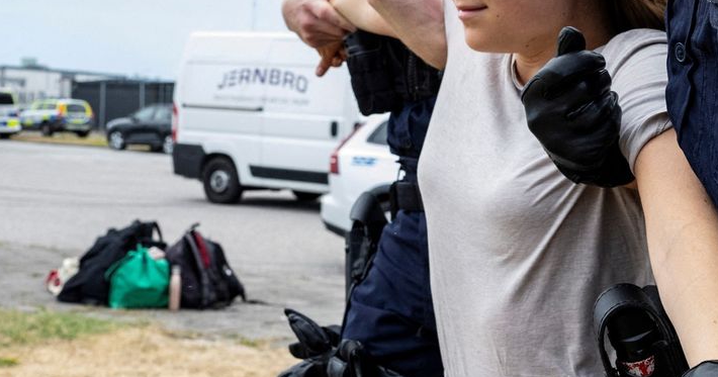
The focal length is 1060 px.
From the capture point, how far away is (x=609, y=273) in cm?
147

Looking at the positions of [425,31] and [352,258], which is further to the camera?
[352,258]

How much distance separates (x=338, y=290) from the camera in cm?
794

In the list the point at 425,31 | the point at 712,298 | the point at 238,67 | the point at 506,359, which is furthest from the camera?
the point at 238,67

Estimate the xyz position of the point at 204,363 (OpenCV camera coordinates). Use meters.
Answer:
(-0.72, 0.83, 5.10)

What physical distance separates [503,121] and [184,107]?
12.3 metres

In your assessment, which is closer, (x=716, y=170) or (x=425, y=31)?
(x=716, y=170)

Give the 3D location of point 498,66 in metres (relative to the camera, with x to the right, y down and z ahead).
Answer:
(0.22, -0.19, 1.64)

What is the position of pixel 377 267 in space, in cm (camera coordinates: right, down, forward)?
(4, 16, 220)

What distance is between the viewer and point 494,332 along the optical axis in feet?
5.02

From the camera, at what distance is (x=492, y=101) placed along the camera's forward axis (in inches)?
62.8

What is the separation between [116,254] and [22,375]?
2329 millimetres

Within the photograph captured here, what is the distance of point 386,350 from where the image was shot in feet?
6.90

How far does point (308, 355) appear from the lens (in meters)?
2.26

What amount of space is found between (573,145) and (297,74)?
37.3 ft

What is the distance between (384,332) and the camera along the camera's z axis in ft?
6.96

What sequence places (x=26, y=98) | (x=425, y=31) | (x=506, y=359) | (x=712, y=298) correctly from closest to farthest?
(x=712, y=298), (x=506, y=359), (x=425, y=31), (x=26, y=98)

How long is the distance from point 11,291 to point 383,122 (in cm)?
339

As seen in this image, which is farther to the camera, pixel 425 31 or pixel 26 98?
pixel 26 98

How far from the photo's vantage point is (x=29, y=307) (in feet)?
21.6

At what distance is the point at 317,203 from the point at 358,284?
1197 cm

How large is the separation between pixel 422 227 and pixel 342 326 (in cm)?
33

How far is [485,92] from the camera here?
5.29 ft
